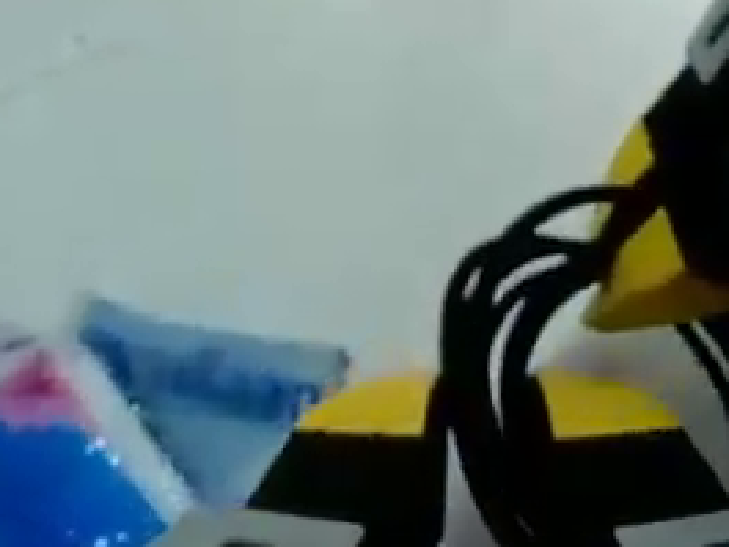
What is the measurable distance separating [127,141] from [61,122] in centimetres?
5.6

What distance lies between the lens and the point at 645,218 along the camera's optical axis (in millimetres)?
135

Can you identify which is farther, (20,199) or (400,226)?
(20,199)

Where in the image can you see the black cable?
(529,306)

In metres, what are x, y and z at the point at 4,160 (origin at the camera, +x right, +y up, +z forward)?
(-0.197, 0.045, 0.268)

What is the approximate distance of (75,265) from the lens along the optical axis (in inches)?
8.55

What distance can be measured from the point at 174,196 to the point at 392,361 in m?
0.12

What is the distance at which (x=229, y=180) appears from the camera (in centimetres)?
24.5

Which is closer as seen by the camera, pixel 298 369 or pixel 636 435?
pixel 636 435

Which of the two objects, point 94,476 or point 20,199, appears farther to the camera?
point 20,199

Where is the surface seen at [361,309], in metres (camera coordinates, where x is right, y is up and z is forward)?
(-0.001, -0.012, 0.195)

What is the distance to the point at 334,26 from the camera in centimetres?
33.9

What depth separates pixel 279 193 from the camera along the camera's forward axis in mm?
237

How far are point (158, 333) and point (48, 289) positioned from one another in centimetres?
8.1

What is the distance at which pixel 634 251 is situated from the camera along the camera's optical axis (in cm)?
13.0

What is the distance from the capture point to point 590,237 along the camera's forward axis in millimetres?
147

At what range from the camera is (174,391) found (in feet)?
0.53

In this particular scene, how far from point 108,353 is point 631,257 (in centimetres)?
15.0
